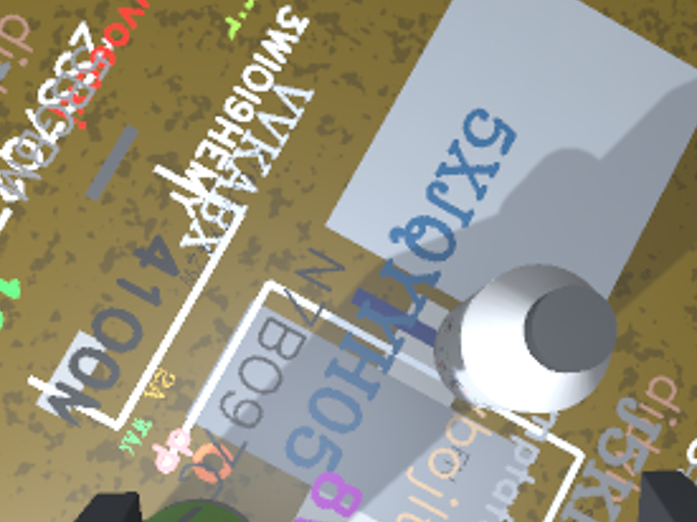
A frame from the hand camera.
1. What depth does the camera see the surface at [634, 13] at?
46.0 cm
2. Give the depth of the surface at [548, 434] relative to the camera.
42.1 cm
3. Need depth of the surface at [335, 447] from the camera.
41.9 cm
